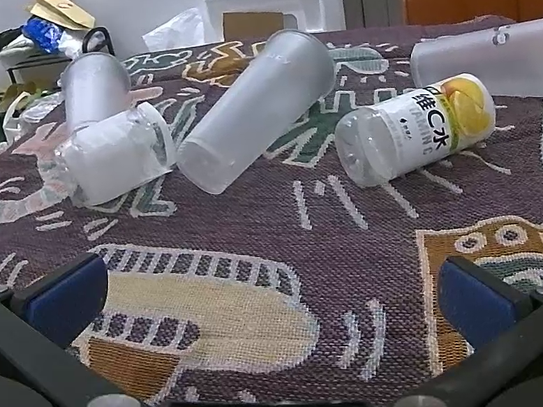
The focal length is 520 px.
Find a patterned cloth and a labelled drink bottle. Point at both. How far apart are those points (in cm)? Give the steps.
Patterned cloth: at (294, 285), depth ≈ 33.5 cm
Labelled drink bottle: at (418, 128), depth ≈ 39.0 cm
Gap in the image plane ≈ 14.4 cm
Depth gap = 39.0 - 33.5 = 5.5 cm
Straight-line distance = sqrt(gap in the image plane^2 + depth gap^2) = sqrt(14.4^2 + 5.5^2) = 15.4 cm
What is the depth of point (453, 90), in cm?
40.9
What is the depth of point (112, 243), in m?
0.401
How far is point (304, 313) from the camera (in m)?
0.310
